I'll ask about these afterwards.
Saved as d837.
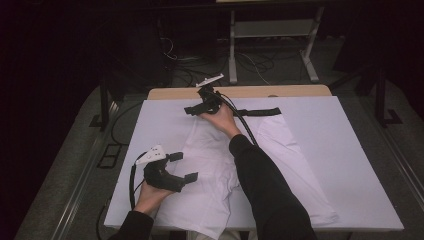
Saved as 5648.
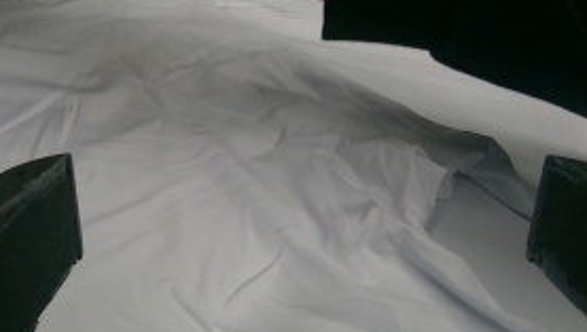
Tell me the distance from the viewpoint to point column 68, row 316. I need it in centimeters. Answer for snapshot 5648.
About 15.1 centimetres
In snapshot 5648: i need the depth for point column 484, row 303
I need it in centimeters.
About 19.7 centimetres
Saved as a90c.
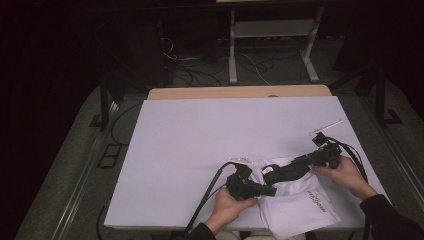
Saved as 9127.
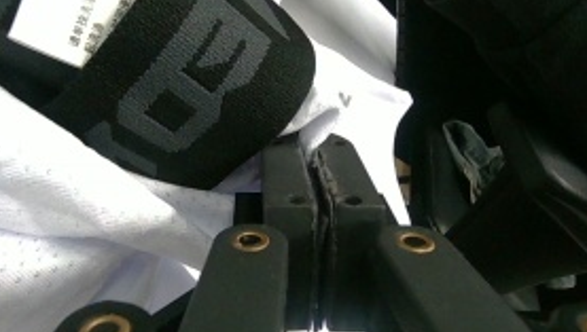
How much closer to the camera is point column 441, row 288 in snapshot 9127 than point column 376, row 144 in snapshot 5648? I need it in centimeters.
18.9 centimetres
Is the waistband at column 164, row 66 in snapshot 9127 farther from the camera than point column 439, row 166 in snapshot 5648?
No
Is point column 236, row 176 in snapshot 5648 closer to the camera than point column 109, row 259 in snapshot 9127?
No
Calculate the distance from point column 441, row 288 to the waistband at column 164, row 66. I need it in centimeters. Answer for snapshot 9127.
About 7.3 centimetres
